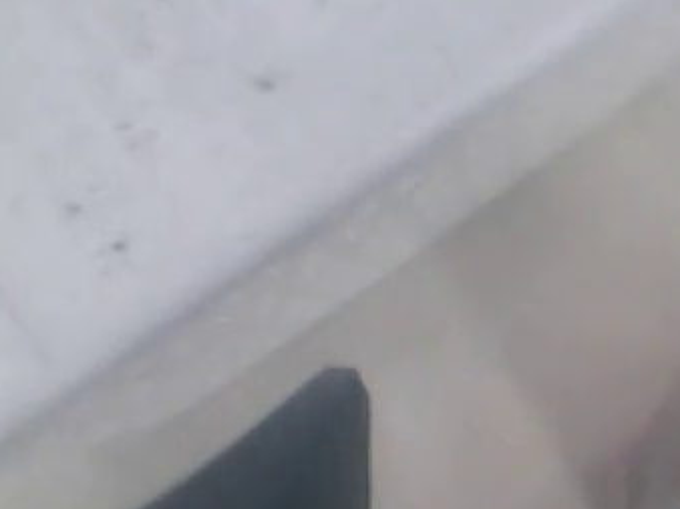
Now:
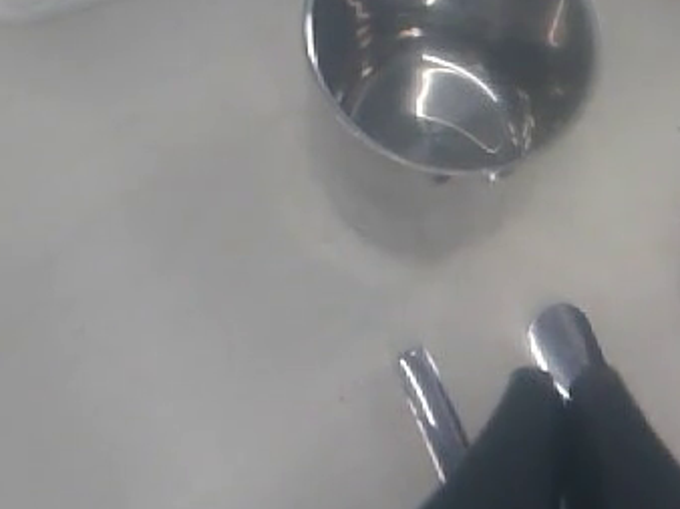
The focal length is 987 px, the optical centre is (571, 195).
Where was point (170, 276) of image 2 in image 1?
out of view
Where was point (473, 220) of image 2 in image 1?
out of view
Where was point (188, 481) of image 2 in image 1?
out of view
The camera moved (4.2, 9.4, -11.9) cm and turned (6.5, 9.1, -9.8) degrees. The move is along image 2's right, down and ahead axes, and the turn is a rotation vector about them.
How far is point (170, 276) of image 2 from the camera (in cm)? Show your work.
Match in image 1: out of view, so can't triangulate
Depth by eye ~ 27.5 cm
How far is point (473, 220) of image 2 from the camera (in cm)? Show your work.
Match in image 1: out of view, so can't triangulate
Depth by eye ~ 29.8 cm
